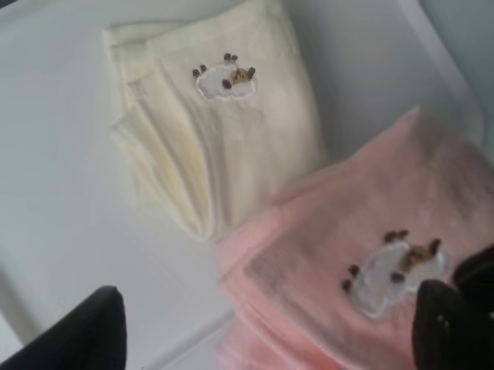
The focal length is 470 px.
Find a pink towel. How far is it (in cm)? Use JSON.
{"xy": [362, 253], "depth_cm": 27.3}
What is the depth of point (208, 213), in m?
0.315
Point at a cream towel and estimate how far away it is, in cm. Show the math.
Pixel: (216, 130)
Edge pixels: (194, 21), (235, 226)
Span in pixels = √((235 - 194)² + (226 - 21)²) = 209 px
Physical span ≈ 14.5 cm
Depth = focal length · physical span / span in pixels = 470 · 14.5 / 209 = 32.6 cm
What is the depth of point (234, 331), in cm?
34.1
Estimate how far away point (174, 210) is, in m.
0.323
